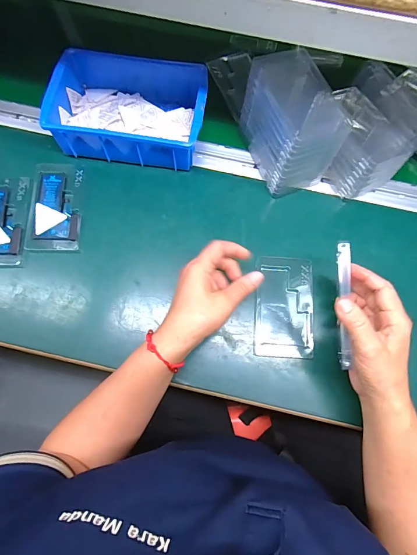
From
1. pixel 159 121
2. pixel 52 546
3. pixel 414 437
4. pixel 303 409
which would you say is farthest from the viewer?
pixel 159 121

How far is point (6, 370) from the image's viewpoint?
1.070 meters

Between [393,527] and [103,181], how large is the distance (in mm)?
520

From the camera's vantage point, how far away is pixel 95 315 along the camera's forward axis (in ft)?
1.397

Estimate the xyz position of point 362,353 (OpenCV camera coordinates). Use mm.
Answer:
(145, 72, 313)

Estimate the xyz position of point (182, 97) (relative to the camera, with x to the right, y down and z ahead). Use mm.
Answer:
(-39, -263, 485)

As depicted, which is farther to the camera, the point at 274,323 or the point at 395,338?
the point at 274,323

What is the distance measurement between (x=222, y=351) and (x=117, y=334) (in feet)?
0.439

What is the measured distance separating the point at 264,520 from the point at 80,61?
568 millimetres

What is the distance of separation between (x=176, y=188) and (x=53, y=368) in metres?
0.970

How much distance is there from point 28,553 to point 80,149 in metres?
0.424

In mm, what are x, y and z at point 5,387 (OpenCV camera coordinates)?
(-658, 356, 1080)

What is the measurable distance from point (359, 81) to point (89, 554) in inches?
22.17

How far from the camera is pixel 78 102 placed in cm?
47.7

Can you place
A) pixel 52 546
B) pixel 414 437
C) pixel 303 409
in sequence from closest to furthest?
pixel 52 546 < pixel 414 437 < pixel 303 409

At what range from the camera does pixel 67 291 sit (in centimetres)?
43.3

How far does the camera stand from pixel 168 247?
0.443m

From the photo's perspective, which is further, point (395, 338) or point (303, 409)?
point (303, 409)

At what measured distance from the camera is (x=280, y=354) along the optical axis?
1.355 ft

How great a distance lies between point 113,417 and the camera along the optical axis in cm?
35.2

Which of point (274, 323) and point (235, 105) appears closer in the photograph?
point (274, 323)

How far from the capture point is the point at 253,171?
0.483 m

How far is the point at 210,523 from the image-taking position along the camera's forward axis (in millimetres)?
226
